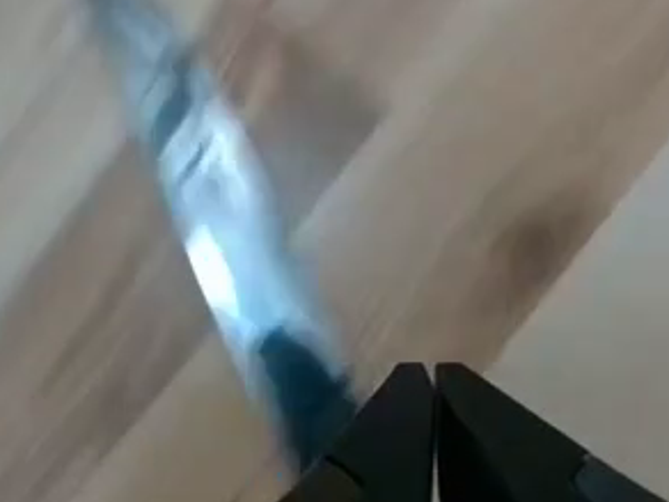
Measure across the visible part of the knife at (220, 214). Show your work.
Real size ≈ 1.9 cm
Edges: (178, 233), (271, 193)
Apparent size = √((271 − 178)² + (233 − 193)²) = 101 px
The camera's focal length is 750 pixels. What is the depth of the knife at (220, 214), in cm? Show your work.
Distance = focal length × real size ÷ apparent size = 750 × 1.9 ÷ 101 = 14.1 cm
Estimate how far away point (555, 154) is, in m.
0.143
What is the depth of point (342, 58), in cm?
14.5
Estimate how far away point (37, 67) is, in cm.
14.5
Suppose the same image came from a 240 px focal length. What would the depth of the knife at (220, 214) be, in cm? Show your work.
Distance = focal length × real size ÷ apparent size = 240 × 1.9 ÷ 101 = 4.5 cm
